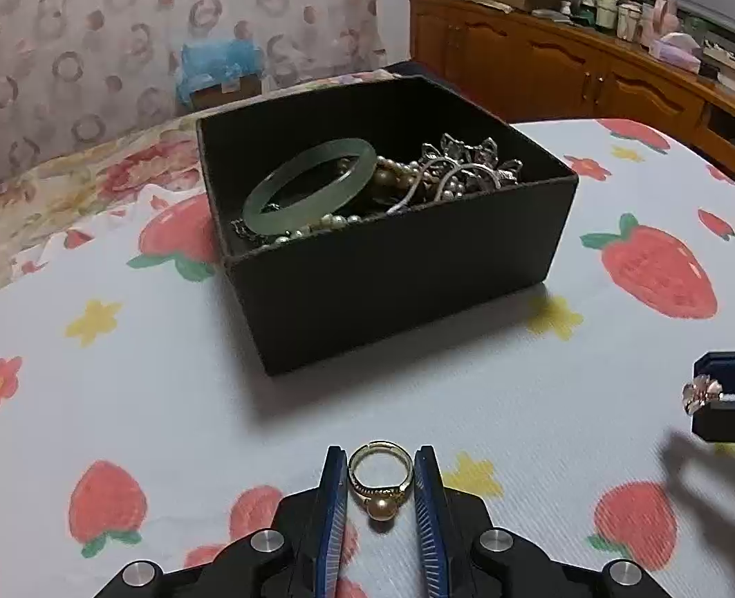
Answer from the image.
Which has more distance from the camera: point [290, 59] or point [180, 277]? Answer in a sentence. I think point [290, 59].
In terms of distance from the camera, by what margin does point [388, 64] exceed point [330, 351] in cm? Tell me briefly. Just about 187 cm.
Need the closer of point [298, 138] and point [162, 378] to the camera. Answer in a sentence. Point [162, 378] is in front.
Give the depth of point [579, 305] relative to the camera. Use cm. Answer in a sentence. The camera is 17 cm from point [579, 305].
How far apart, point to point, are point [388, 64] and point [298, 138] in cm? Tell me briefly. Straight line: 216 cm.
